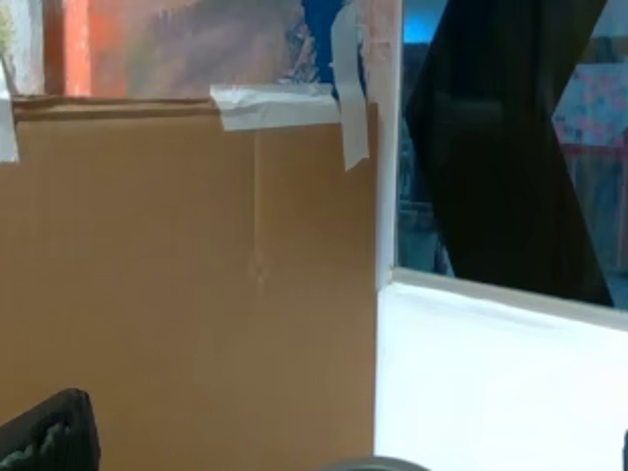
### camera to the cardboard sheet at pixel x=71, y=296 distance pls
Approximately 56.3 cm.

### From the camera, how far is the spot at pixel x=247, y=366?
Approximately 72.7 cm.

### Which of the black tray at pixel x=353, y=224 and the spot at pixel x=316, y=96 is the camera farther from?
Black tray not found.

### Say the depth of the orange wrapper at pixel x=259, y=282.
Not in the image.

